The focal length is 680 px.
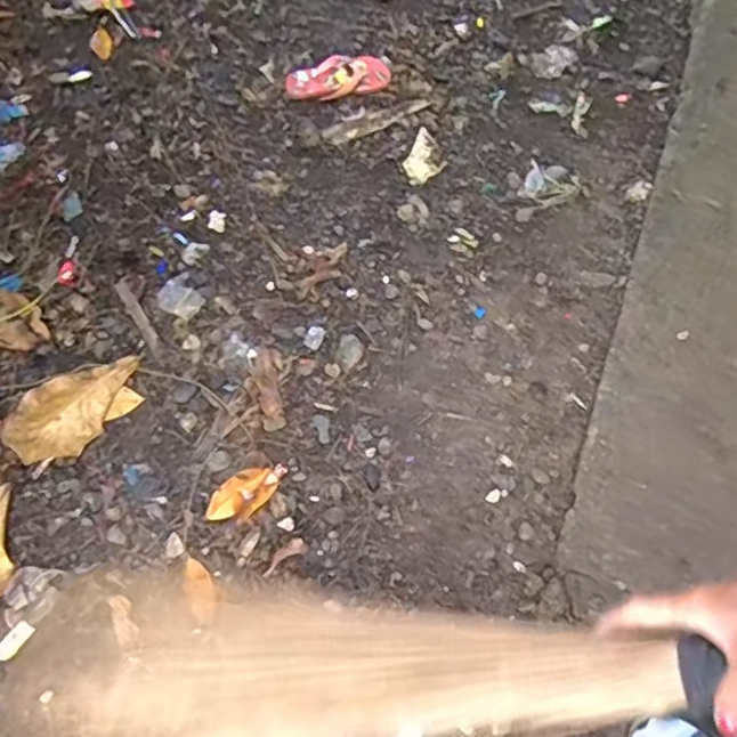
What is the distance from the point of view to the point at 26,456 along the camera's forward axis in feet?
3.769

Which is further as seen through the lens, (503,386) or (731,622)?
(503,386)

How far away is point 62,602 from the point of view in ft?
3.602

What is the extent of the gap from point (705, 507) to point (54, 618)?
1043 mm

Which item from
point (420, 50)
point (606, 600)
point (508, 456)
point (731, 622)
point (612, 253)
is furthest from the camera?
point (420, 50)

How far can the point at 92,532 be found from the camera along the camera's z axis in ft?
3.703

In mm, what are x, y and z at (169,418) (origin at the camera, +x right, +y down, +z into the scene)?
(-349, 87, 1194)

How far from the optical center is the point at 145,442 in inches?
46.62

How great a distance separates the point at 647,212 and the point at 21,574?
4.103ft

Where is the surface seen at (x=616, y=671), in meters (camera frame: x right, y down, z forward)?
(0.161, 0.196, 0.441)

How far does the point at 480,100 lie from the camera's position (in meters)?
1.384

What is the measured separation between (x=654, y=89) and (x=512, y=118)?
286 mm

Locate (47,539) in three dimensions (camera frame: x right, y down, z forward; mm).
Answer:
(-531, 282, 1125)

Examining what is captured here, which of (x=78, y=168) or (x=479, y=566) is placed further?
(x=78, y=168)

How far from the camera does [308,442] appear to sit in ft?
3.793

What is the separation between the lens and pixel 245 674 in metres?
1.024

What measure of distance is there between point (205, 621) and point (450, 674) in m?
0.681

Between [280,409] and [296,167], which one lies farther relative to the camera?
[296,167]

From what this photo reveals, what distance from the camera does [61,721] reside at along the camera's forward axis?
1.034m

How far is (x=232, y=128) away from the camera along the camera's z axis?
139.9 centimetres

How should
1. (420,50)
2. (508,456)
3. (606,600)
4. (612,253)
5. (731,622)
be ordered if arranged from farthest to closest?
(420,50), (612,253), (508,456), (606,600), (731,622)

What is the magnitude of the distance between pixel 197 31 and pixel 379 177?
542mm

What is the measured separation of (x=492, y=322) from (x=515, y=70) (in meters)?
0.573
